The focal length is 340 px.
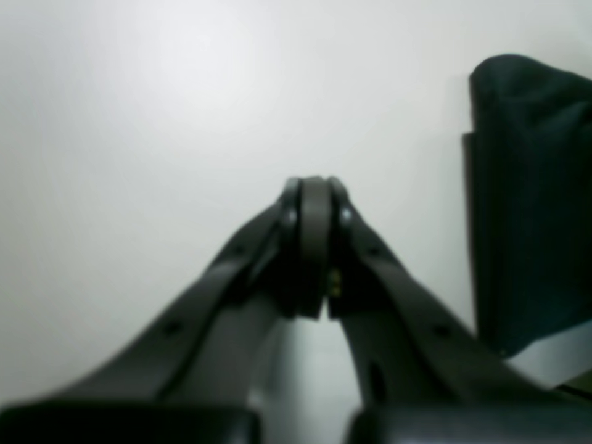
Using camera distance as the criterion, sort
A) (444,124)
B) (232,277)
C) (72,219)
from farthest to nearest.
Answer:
(444,124), (72,219), (232,277)

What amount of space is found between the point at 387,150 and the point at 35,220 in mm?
135

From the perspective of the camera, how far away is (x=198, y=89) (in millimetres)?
123

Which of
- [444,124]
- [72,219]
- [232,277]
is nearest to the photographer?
[232,277]

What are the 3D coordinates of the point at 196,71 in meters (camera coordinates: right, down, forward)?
(-0.036, -0.054, 0.123)

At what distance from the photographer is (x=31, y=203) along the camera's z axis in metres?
0.104

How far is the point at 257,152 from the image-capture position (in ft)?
0.427

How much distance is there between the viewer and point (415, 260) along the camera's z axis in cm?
15.8

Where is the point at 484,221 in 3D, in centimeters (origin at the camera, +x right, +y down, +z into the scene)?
(10.4, 0.0, 18.0)

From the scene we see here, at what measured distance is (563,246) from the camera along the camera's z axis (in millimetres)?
195

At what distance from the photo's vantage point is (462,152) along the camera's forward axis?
0.567 ft

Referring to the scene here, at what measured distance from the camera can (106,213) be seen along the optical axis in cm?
11.1

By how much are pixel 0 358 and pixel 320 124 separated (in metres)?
0.132

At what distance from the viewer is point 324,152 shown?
0.463 ft

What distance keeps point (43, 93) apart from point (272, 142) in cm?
7.5

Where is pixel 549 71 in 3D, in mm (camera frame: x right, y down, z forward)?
(157, -93, 200)

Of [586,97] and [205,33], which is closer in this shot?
[205,33]

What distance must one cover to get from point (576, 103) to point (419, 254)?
0.158 meters

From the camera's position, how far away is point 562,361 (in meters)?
0.201

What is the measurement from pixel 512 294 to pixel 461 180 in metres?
0.070

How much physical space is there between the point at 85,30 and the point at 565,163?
24.8cm

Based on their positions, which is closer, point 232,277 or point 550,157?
point 232,277

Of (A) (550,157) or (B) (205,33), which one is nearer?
(B) (205,33)
